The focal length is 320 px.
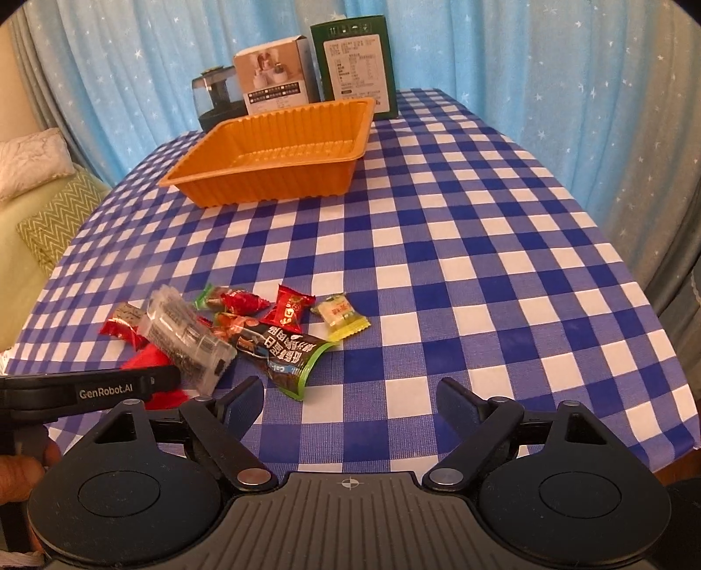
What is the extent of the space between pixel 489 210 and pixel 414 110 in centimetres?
36.4

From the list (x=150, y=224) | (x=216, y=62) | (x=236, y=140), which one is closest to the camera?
(x=150, y=224)

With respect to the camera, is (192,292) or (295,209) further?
(295,209)

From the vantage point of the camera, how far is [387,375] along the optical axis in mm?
215

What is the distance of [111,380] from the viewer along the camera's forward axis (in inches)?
5.66

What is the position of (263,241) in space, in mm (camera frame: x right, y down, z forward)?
(-92, -66, 337)

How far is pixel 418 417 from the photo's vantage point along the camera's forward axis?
7.55 inches

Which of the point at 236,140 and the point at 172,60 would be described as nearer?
the point at 236,140

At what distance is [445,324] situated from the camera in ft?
0.77

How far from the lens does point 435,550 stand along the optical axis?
1.50 inches

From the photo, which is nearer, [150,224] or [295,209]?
[295,209]

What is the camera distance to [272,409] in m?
0.21

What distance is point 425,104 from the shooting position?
1.885 feet

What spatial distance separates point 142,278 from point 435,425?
353 mm

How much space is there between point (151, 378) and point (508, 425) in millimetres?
199

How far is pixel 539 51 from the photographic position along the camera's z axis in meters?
0.53

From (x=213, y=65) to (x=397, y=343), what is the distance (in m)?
1.01

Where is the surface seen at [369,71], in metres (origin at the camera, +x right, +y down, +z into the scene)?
(0.032, -0.396, 0.458)

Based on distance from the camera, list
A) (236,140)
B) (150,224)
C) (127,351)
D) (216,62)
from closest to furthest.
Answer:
(127,351)
(150,224)
(236,140)
(216,62)

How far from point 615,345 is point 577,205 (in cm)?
19.4

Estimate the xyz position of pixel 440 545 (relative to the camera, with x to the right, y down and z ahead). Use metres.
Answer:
(0.014, 0.037, 0.039)

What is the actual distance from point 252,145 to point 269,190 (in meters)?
0.20

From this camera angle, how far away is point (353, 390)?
212 mm
